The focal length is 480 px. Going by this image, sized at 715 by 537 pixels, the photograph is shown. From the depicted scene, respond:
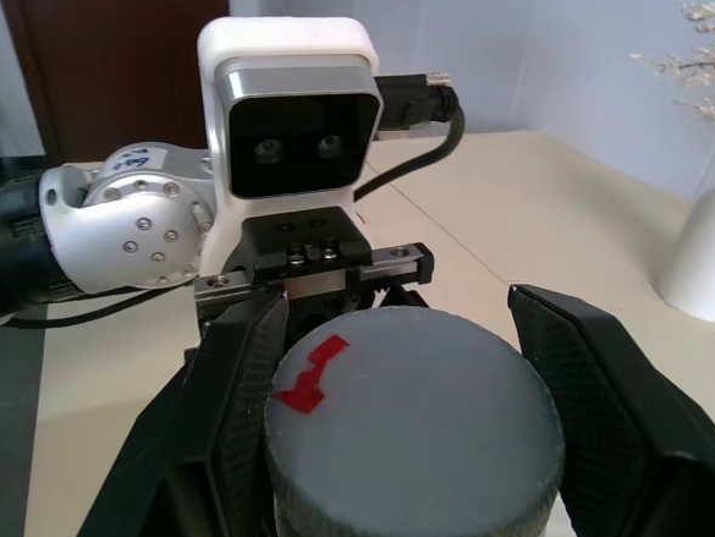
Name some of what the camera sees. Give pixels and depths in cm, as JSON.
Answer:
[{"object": "grey ribbed lid", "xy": [408, 432], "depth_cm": 7.4}]

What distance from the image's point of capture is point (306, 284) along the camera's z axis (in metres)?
0.145

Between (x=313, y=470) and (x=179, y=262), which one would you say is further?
(x=179, y=262)

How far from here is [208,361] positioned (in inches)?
2.78

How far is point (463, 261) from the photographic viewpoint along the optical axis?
50.5 cm

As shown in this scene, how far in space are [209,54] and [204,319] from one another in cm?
7.1

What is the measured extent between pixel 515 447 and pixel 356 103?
97mm

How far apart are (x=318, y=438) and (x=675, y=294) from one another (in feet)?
1.700

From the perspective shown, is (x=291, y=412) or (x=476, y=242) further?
(x=476, y=242)

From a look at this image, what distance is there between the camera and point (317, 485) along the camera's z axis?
6.8 cm

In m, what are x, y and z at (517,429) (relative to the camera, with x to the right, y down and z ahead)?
(0.025, 0.025, 0.074)

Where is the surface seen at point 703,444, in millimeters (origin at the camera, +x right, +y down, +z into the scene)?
(43, 22, 59)

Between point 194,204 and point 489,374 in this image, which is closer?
point 489,374

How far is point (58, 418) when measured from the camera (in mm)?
307

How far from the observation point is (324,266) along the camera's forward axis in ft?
0.471

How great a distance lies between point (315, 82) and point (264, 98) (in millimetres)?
14

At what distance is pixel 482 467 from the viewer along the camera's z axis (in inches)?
2.71

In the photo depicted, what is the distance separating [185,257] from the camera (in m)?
0.220
